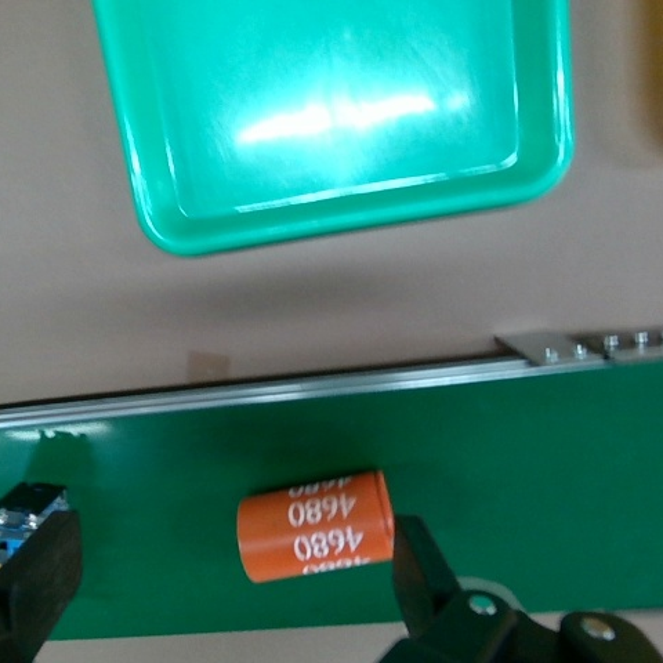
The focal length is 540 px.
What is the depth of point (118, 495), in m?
0.313
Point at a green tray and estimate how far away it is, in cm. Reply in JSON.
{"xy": [281, 120], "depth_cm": 32.3}
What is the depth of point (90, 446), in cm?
30.7
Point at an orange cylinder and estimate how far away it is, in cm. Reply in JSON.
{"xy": [323, 525], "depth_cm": 27.5}
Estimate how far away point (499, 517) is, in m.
0.297
